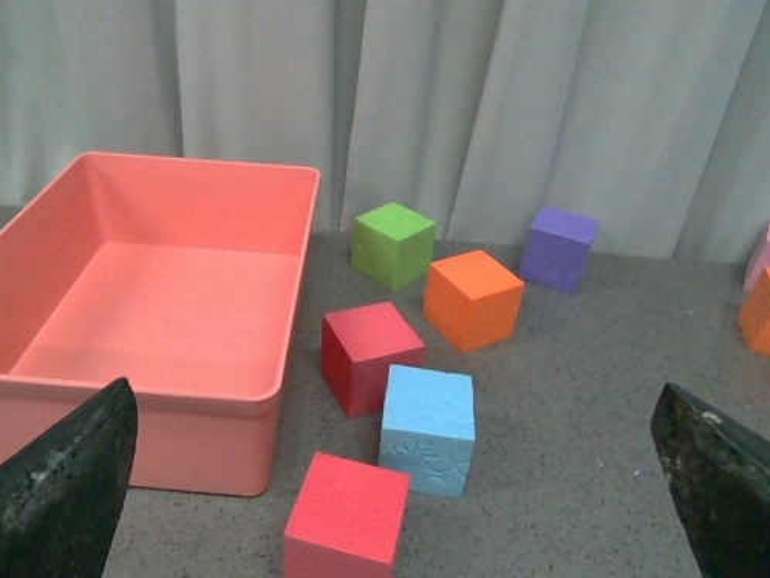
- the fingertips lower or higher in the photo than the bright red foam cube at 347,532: Higher
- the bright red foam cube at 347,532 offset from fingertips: Left: 0.2 cm; down: 21.0 cm; forward: 14.1 cm
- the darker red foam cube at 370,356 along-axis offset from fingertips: 28.5 cm
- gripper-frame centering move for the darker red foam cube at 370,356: Right: 1.7 cm; down: 19.9 cm
